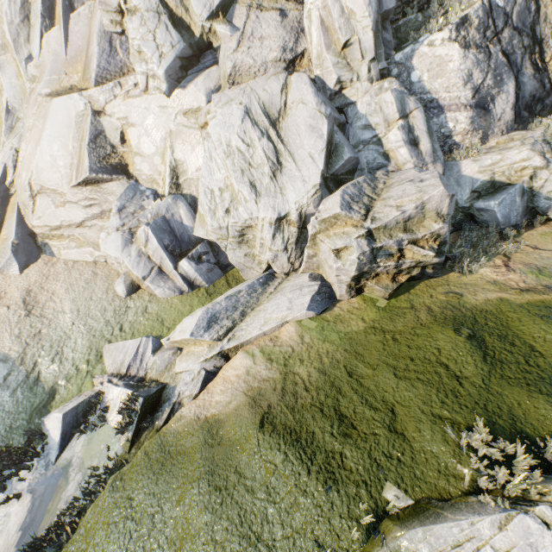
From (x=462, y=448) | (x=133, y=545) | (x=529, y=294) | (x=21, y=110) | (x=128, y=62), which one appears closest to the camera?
(x=462, y=448)

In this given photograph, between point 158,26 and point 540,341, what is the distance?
15.0 metres

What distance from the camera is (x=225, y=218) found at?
8609mm

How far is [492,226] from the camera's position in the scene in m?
7.61

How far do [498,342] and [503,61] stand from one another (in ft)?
28.7

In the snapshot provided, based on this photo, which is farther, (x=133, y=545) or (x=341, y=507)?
(x=133, y=545)

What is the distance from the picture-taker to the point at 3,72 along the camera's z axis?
1487 cm

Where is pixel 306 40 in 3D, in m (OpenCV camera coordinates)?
(1.06, -8.12, 9.54)

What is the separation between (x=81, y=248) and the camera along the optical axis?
471 inches

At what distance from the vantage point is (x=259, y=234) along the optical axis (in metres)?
8.55

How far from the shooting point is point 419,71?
872 cm

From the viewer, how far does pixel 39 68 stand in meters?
13.2

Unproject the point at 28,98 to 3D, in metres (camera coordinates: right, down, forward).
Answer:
(-12.07, -8.63, 13.44)

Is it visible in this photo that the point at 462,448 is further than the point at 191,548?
No

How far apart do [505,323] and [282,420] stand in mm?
4960

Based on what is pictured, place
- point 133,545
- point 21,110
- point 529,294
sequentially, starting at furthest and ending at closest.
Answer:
point 21,110 → point 529,294 → point 133,545

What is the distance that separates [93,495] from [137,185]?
9908 millimetres

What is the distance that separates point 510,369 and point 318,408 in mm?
3494

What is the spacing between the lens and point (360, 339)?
6406mm

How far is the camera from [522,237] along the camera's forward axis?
7141 millimetres

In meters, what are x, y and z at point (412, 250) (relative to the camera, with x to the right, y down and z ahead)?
(3.31, -0.62, 6.68)

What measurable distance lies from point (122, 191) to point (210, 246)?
4779mm

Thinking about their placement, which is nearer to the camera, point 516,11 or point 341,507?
point 341,507
